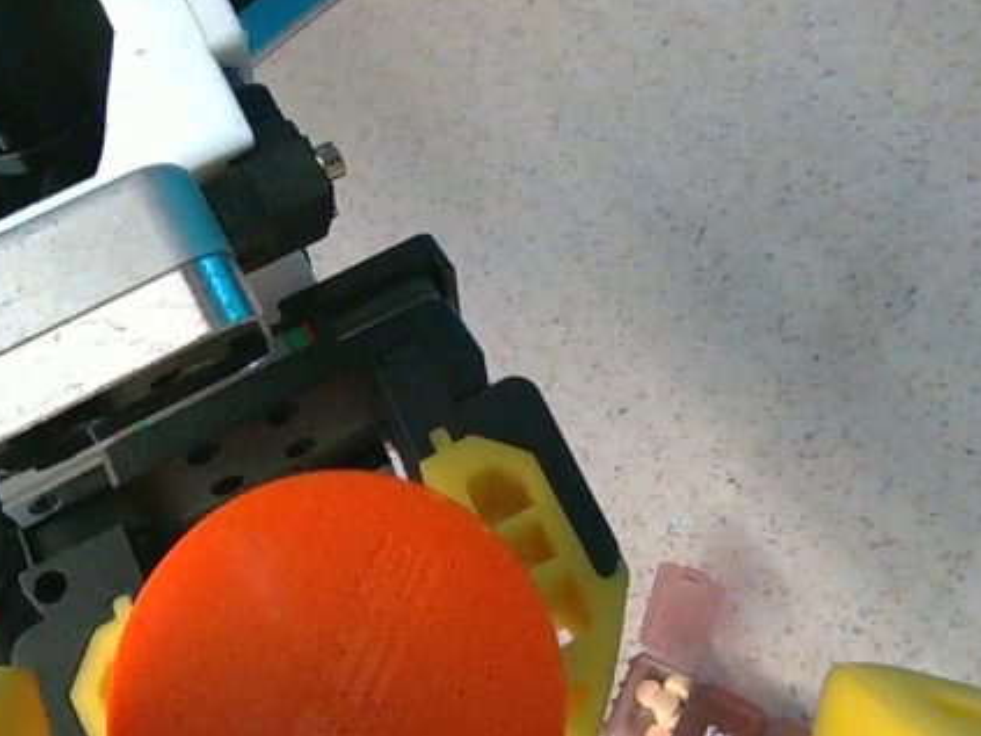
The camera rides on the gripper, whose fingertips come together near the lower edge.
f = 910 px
What is the orange round cap's position relative to the fingertips, in the tool frame? Left by 0.9 centimeters, up by 0.1 centimeters, back by 0.0 centimeters
